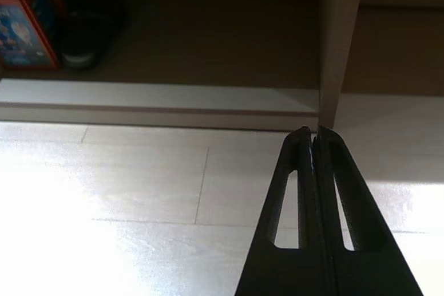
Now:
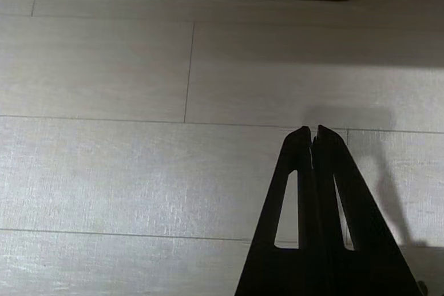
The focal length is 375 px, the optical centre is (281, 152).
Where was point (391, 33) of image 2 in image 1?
[362, 156]
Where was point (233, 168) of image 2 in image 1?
[235, 262]
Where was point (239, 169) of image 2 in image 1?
[240, 263]
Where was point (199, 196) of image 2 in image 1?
[204, 286]
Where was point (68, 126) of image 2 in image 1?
[96, 226]
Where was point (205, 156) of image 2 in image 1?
[211, 251]
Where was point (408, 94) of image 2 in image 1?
[380, 201]
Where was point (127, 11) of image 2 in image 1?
[157, 140]
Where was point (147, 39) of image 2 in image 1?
[171, 160]
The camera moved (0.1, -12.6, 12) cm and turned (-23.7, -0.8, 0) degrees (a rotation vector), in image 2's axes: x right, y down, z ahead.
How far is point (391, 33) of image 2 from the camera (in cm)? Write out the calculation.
Same point in image 1: (362, 156)
Lens distortion: small
Without the rotation = (362, 156) rotated by (23.7, 0.8, 0) degrees = (375, -8)
Shift in y = -8 - 33 = -41 px
Pixels from centre = -8 - 152 = -160 px
Depth = (focal length * move down - pixels from centre * move ahead) / shift = (375 * (-12.6) - (-160) * 12) / (-41) = (-4725 - (-1920)) / (-41) = -2805 / (-41) = 68.4 cm
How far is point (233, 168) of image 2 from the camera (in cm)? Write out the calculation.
Same point in image 1: (235, 262)
Lens distortion: small
Without the rotation = (235, 262) rotated by (23.7, 0.8, 0) degrees = (242, 104)
Shift in y = 104 - 168 = -64 px
Pixels from centre = 104 - 152 = -48 px
Depth = (focal length * move down - pixels from centre * move ahead) / shift = (375 * (-12.6) - (-48) * 12) / (-64) = (-4725 - (-576)) / (-64) = -4149 / (-64) = 64.8 cm
